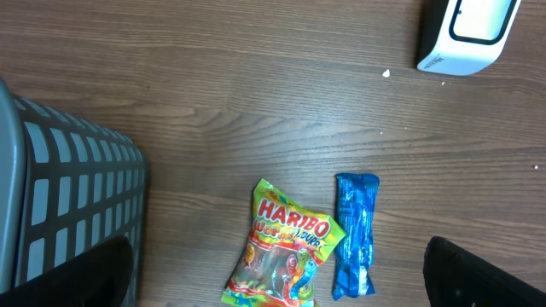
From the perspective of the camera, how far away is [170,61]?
1.320ft

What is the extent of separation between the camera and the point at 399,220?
415 millimetres

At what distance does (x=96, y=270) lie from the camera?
0.076 metres

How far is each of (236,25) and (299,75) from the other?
118 millimetres

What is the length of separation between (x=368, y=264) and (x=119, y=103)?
42.0cm

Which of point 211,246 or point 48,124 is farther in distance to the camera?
point 211,246

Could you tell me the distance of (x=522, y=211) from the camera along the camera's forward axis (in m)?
0.422

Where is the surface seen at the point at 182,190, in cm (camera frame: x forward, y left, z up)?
(40.4, 13.5, -5.2)

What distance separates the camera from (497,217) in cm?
42.1

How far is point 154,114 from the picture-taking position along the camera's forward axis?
40.2 centimetres

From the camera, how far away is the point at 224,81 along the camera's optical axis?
405 millimetres

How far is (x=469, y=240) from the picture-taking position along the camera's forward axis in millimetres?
419

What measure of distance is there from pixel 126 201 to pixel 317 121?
0.885ft

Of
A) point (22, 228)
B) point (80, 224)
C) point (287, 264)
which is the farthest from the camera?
point (287, 264)

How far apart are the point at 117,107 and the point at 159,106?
0.203 ft

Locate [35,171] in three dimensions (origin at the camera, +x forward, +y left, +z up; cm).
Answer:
(15.8, 13.8, -1.0)

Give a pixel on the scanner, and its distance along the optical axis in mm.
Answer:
[468,34], 349 mm
